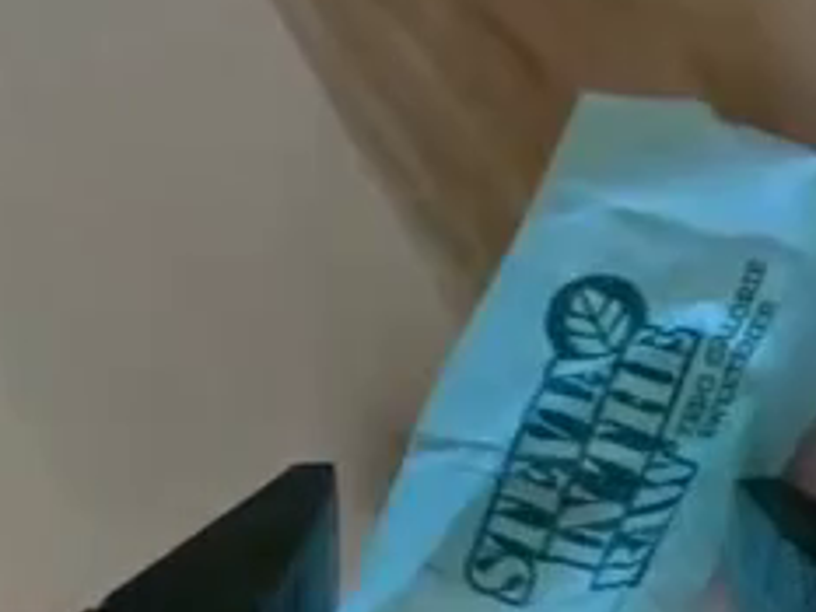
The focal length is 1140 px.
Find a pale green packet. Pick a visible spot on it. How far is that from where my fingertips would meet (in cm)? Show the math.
Where the fingertips would meet: pixel (559, 533), depth ≈ 11.0 cm
Pale green packet: pixel (712, 260), depth ≈ 10.2 cm
Forward = object depth − fingertip depth = 10.2 − 11.0 = -0.8 cm
Right of the fingertips ≈ 1.3 cm
Down from the fingertips ≈ -2.6 cm
Distance = √(forward² + right² + down²) = √((-0.8)² + 1.3² + (-2.6)²) = 3.0 cm
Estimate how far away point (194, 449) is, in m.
0.11
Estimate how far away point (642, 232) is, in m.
0.10
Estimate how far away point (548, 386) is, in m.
0.10
